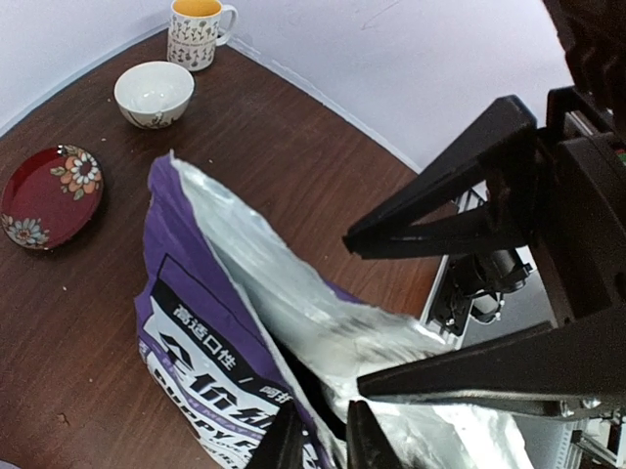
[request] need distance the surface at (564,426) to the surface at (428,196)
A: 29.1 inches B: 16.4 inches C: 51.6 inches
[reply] A: 29.1 inches
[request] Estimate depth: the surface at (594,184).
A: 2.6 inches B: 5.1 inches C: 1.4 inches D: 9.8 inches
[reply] A: 2.6 inches
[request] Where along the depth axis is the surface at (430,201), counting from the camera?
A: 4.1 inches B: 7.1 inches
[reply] A: 4.1 inches
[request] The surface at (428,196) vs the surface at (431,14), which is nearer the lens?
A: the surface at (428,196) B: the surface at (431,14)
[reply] A: the surface at (428,196)
